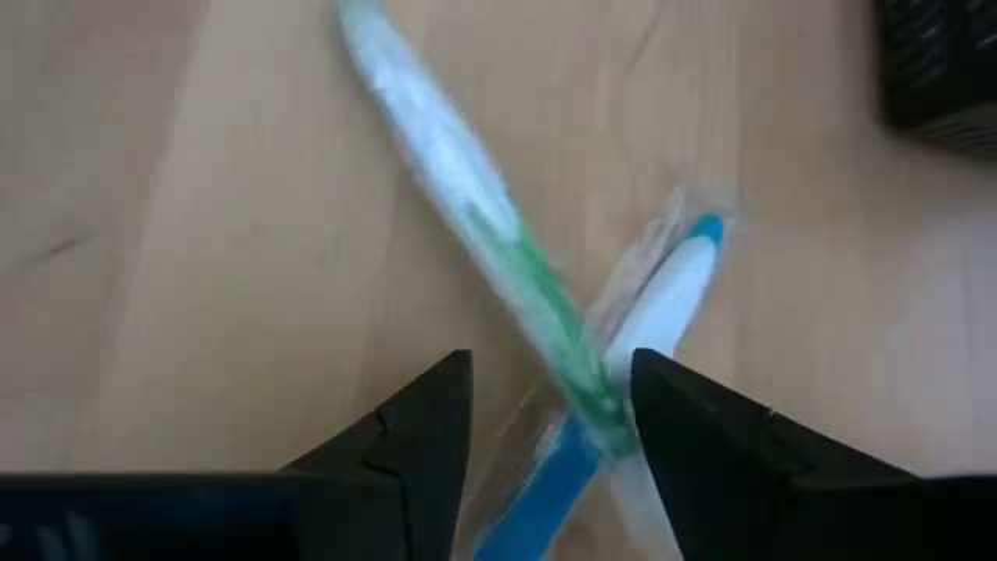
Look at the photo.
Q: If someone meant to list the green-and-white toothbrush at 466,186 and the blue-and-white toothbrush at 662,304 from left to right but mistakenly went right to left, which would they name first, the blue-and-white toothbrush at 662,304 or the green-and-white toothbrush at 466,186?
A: the blue-and-white toothbrush
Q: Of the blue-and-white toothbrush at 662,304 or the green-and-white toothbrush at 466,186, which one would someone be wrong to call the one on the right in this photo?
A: the green-and-white toothbrush
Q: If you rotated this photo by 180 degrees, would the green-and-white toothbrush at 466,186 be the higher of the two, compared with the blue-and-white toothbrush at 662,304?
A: no
